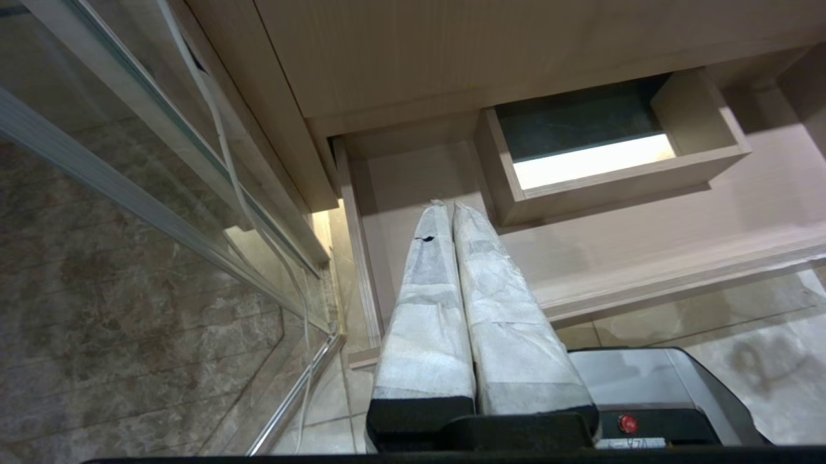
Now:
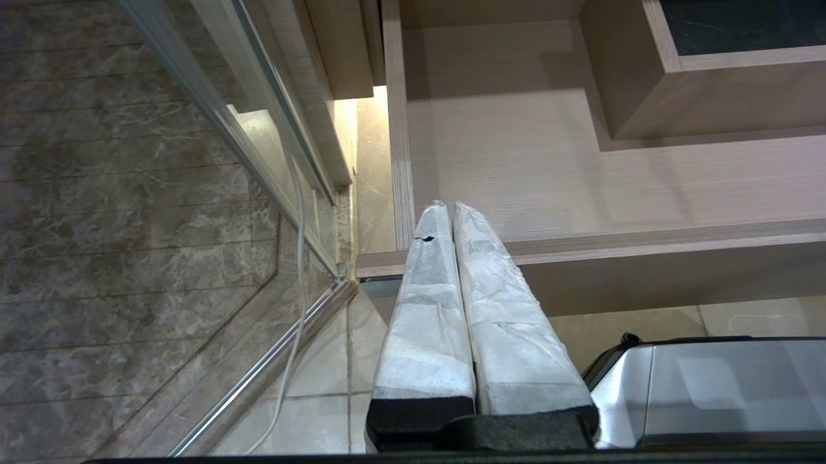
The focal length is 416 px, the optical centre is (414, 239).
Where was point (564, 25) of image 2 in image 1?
[464, 143]
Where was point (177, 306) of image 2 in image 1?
[213, 371]
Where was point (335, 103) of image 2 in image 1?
[313, 215]
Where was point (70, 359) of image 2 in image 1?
[139, 423]
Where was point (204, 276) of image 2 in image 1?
[229, 345]
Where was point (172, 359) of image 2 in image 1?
[216, 412]
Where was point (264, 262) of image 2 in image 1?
[274, 328]
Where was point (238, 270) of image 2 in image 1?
[255, 338]
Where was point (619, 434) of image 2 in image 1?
hidden
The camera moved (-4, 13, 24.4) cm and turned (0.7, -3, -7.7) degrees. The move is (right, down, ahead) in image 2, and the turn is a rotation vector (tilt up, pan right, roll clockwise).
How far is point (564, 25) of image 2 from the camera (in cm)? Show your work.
In image 1: (464, 143)
Lens distortion: small
Without the rotation = (464, 143) rotated by (-0.7, 3, 7.7) degrees = (498, 157)
Shift in y = 157 − 25 = 132 px
Pixels from centre = 157 − 239 = -82 px
Depth = (focal length × move down − pixels from centre × move ahead) ÷ shift = (416 × 13 − (-82) × 24.4) ÷ 132 = (5408 − (-2000.8)) ÷ 132 = 7408.8 ÷ 132 = 56.1 cm
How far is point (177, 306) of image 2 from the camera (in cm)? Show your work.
In image 1: (213, 371)
Lens distortion: small
Without the rotation = (213, 371) rotated by (-0.7, 3, 7.7) degrees = (223, 347)
Shift in x = 223 − 177 = 46 px
Pixels from centre = 223 − 414 = -191 px
Depth = (focal length × move right − pixels from centre × move ahead) ÷ shift = (416 × (-4) − (-191) × 24.4) ÷ 46 = (-1664 − (-4660.4)) ÷ 46 = 2996.4 ÷ 46 = 65.1 cm
